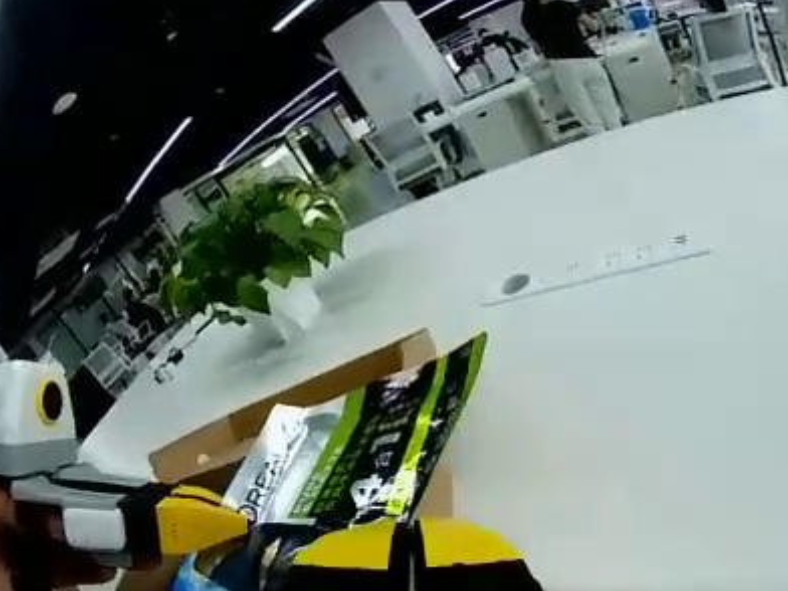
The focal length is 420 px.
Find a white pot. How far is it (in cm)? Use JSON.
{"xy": [294, 306], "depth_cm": 77.8}
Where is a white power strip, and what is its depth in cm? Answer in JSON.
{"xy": [517, 286], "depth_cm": 50.6}
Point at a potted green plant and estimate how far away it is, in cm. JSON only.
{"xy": [240, 270], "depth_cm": 67.4}
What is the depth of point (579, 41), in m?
1.889
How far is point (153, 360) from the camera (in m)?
1.553
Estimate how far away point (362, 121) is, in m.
5.483
